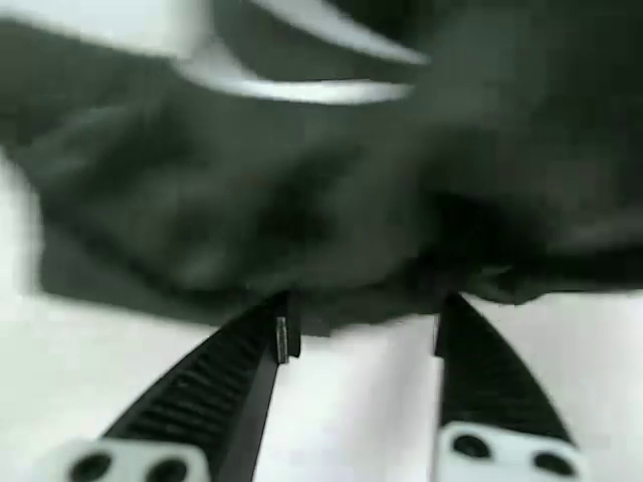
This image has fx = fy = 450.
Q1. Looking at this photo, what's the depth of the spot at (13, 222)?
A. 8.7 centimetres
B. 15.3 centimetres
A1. B. 15.3 centimetres

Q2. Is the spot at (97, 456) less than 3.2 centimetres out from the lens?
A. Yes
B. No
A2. B. No

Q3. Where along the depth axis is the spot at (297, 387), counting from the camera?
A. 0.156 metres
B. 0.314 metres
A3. A. 0.156 metres

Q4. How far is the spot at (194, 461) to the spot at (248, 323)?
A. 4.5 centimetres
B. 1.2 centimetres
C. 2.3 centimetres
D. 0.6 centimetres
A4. A. 4.5 centimetres

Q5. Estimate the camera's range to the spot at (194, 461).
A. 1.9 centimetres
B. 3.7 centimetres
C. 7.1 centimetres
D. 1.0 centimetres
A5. C. 7.1 centimetres

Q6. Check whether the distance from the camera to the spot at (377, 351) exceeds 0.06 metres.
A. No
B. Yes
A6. B. Yes

